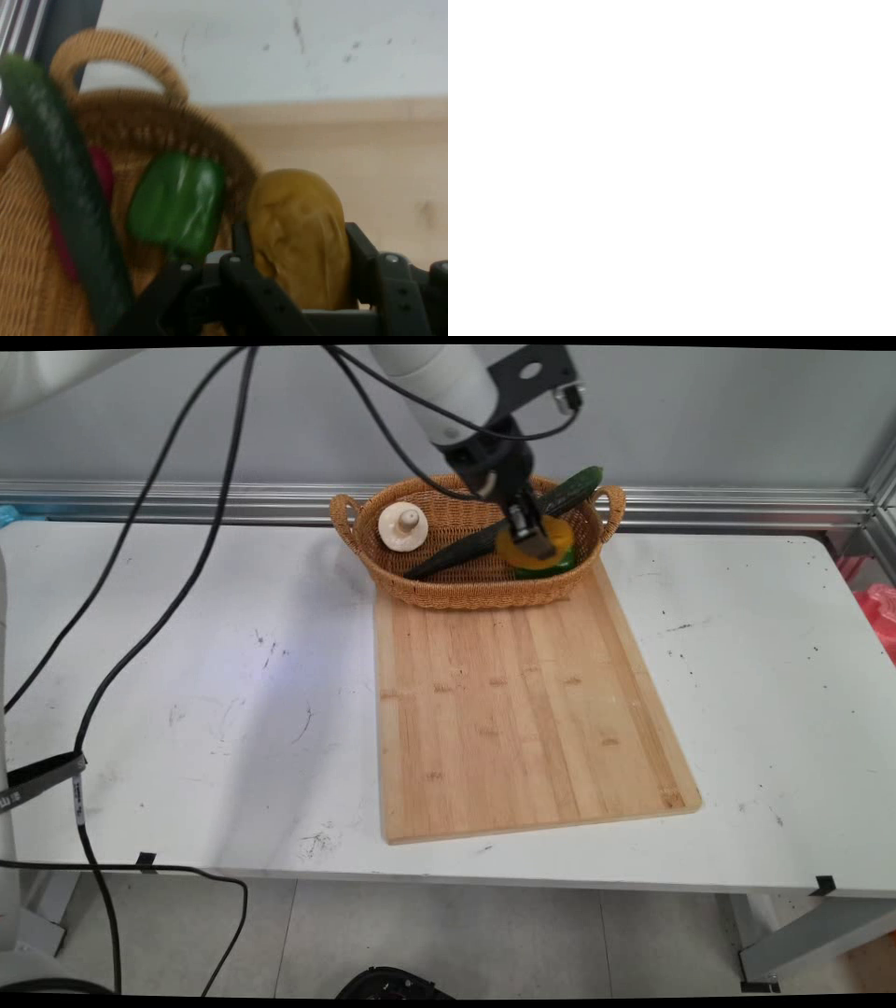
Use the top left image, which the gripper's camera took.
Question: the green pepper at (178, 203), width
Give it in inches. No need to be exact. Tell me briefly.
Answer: Around 3 inches, I'd say.

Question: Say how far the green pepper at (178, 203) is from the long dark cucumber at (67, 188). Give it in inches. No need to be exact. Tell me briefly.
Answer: Somewhere around 3 inches.

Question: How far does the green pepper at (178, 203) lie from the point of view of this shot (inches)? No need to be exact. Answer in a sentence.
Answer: Its depth is about 12 inches.

